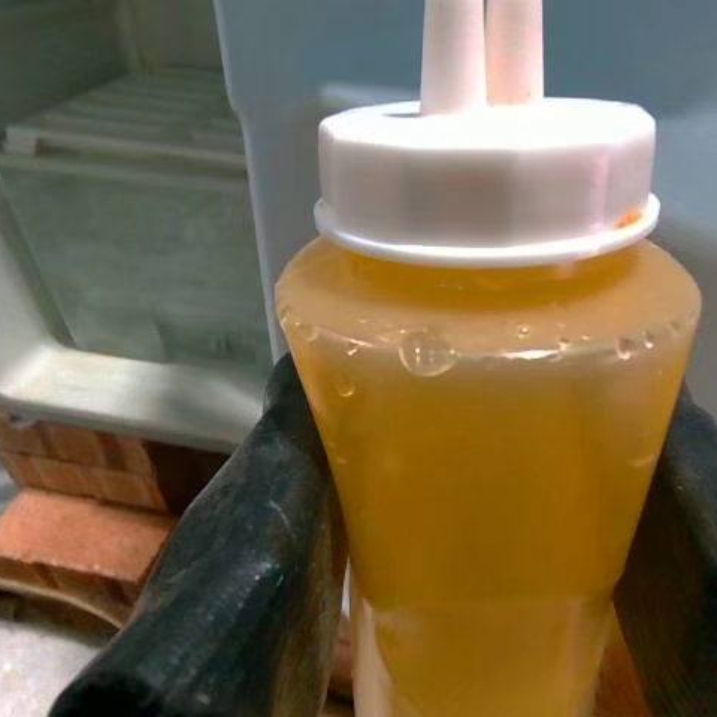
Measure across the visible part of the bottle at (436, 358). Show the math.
True size ≈ 4.1 cm
Edges: (293, 358), (687, 358)
Size in pixels = 687 − 293 = 394 px
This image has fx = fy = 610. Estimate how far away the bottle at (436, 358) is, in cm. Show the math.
Distance = focal length × true size ÷ size in pixels = 610 × 4.1 ÷ 394 = 6.3 cm
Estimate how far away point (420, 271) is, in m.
0.06
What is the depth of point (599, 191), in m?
0.06
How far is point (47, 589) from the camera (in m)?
0.66
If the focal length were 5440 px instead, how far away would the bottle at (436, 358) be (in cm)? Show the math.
Distance = focal length × true size ÷ size in pixels = 5440 × 4.1 ÷ 394 = 56.6 cm
